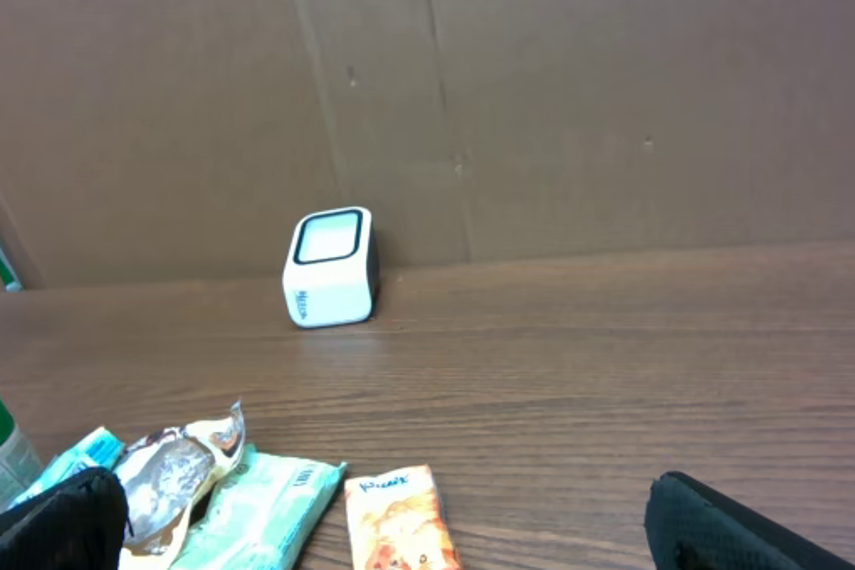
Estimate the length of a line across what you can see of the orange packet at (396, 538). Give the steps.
Real size ≈ 5.0 cm
Endpoints: (351, 546), (447, 530)
Size in the image = √((447 - 351)² + (546 - 530)²) = 97 px
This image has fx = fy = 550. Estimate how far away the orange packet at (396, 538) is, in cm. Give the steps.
Depth = focal length × real size / size in the image = 550 × 5.0 / 97 = 28.4 cm
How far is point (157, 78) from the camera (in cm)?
67.2
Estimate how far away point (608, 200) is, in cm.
56.2
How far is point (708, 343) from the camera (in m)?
0.408
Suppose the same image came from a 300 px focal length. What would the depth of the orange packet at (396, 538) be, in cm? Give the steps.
Depth = focal length × real size / size in the image = 300 × 5.0 / 97 = 15.5 cm
